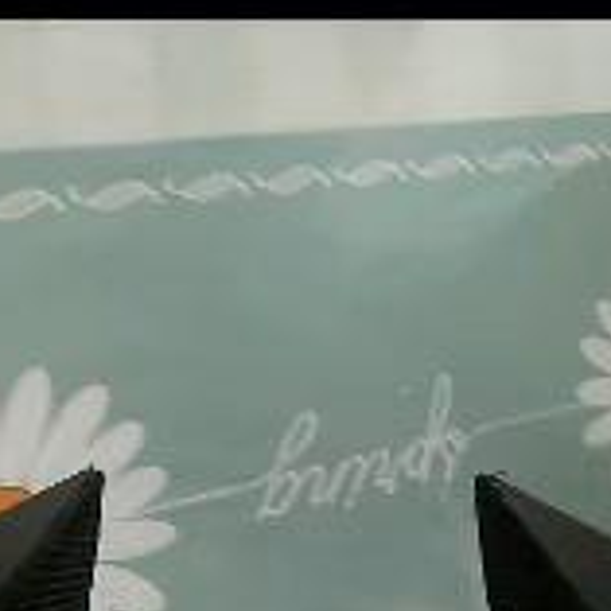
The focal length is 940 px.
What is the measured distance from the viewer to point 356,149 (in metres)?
0.379

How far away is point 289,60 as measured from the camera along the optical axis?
0.368 m

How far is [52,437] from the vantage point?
31.9 cm

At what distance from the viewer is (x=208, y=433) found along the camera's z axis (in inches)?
13.53

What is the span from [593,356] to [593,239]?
5.4 cm

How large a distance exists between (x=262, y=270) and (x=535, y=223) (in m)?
0.134

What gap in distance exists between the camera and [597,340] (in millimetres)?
429

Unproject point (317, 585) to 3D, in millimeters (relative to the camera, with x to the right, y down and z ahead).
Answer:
(5, 109, 360)

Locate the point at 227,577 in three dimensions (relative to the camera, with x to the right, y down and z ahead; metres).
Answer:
(-0.029, 0.102, 0.344)

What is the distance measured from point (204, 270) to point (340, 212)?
63mm

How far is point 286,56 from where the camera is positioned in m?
0.368

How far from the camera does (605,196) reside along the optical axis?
1.429 feet

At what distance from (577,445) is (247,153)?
0.655ft

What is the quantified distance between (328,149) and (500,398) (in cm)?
13.0

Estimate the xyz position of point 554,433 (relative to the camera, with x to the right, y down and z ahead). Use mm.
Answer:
(111, 57, 416)

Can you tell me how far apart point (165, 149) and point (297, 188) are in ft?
0.177

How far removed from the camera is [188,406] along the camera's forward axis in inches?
13.44

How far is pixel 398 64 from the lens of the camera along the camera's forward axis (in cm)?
39.0
